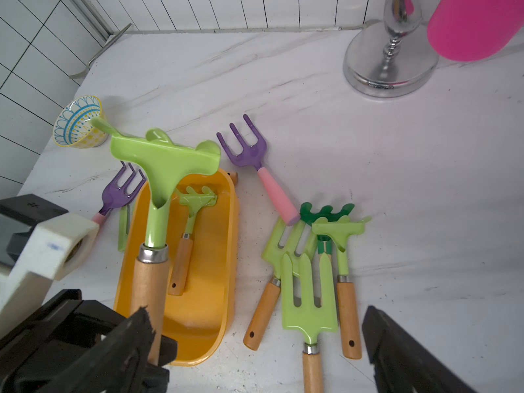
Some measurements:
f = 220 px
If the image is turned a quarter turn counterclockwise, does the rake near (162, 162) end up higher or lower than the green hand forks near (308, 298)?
lower
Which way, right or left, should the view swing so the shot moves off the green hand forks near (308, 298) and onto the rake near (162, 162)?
left
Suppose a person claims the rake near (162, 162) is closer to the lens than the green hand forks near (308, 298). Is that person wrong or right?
right
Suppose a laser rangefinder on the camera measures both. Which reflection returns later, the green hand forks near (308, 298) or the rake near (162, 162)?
the green hand forks
